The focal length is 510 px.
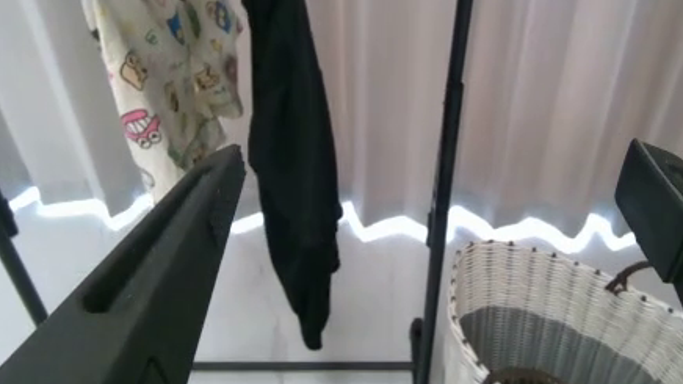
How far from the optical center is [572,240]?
134.0cm

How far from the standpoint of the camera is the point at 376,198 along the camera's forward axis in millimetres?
1297

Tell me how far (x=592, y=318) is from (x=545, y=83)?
0.524 m

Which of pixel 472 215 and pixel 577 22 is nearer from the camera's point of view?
pixel 577 22

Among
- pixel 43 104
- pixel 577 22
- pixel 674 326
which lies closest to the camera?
pixel 674 326

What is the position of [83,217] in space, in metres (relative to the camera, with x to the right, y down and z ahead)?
(-0.741, 0.070, 1.553)

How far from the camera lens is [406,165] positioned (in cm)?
124.0

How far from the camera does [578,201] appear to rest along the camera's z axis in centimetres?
125.6

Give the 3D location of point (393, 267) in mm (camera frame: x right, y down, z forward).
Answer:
(148, 205, 1400)

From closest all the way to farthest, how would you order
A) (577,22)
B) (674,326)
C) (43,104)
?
(674,326) < (577,22) < (43,104)

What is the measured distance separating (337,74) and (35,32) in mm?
719

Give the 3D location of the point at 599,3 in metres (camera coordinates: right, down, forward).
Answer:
(0.540, -0.395, 0.993)

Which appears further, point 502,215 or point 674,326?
point 502,215

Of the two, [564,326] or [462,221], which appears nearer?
[564,326]

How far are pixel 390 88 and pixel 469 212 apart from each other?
447 mm

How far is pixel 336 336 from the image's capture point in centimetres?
127.7

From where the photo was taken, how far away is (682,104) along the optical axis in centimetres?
111.6

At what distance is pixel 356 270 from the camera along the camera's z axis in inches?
55.60

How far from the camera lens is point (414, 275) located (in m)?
1.401

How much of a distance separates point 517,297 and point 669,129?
0.616m

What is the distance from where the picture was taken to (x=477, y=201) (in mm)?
1352

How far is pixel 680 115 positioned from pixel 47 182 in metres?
1.710

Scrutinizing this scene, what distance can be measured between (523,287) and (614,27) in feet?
1.942
